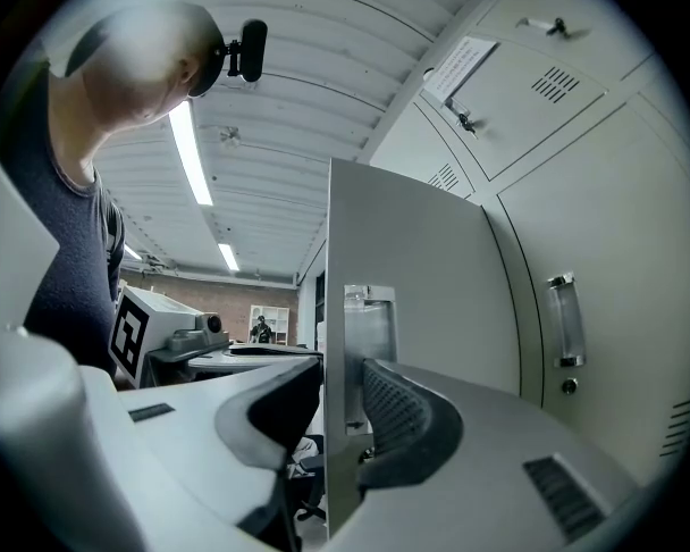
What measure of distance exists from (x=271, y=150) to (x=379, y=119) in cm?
109.0

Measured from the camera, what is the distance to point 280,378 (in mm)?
71

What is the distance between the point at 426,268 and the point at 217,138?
7.071ft

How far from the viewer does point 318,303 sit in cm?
385.4

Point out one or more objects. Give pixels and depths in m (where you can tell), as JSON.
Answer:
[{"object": "handle", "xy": [568, 317]}, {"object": "door", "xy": [426, 278], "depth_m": 0.131}]

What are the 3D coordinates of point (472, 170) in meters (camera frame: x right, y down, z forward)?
(0.228, -0.186, 0.235)

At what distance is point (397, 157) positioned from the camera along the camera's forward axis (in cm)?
44.7

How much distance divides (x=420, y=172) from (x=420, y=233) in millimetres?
331

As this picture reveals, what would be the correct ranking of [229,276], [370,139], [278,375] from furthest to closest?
[229,276] > [370,139] > [278,375]

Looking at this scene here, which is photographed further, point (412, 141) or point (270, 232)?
point (270, 232)

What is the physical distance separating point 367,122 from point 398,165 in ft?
4.329

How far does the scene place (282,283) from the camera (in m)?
4.497

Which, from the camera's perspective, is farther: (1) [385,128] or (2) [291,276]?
(2) [291,276]

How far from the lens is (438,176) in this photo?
1.015 ft

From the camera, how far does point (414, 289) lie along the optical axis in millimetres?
127

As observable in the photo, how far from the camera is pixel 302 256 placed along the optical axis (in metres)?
3.720

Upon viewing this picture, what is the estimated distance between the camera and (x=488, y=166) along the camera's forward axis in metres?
0.206

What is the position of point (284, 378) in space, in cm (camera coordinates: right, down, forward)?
(-2.9, 4.9, 7.2)
